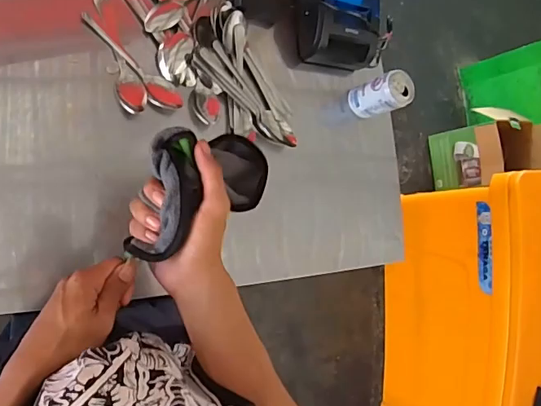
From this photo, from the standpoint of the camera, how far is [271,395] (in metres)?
0.413

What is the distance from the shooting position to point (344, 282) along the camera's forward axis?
1.678m

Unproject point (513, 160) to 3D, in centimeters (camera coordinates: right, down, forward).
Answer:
(89.6, -16.7, 165.4)

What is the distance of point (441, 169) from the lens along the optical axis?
6.163 ft

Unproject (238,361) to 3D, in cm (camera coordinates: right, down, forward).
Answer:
(-2.4, 13.5, 41.3)

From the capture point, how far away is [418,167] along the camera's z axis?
1914mm

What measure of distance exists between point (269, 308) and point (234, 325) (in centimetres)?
115.2

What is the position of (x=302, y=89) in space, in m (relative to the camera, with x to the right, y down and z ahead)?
(0.054, -0.171, 0.748)

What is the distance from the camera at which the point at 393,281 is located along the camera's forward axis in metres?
1.750

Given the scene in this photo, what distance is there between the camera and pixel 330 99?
769 mm

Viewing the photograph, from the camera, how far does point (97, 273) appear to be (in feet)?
1.336

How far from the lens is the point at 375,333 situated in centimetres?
176.9

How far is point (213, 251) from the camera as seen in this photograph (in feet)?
1.406

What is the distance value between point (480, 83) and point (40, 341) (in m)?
2.065
